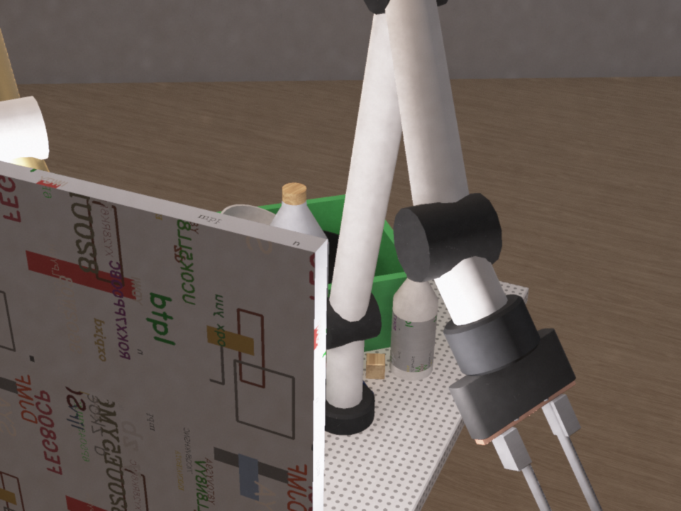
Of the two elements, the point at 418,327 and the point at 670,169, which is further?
the point at 670,169

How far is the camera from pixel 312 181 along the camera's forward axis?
3756 millimetres

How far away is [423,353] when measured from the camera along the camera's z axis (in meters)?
1.432

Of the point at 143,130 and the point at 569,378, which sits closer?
the point at 569,378

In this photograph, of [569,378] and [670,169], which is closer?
[569,378]

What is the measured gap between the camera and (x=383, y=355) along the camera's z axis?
4.785 ft

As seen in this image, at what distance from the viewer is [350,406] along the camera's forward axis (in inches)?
52.96

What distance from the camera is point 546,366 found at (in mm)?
878

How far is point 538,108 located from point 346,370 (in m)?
3.265

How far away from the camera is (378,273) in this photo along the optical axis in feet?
5.353

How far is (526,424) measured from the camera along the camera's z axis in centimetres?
263.1

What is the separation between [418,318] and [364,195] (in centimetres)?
31.7

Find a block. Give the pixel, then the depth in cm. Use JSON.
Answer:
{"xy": [375, 366], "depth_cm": 144.2}

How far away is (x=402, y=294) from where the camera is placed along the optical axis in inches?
55.13

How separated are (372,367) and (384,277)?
0.424 ft

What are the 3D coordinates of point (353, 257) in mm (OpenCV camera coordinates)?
(15, 2, 1195)

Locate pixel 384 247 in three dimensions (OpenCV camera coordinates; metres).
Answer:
(0.067, -0.013, 1.585)

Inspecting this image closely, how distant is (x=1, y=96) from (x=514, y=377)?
589mm
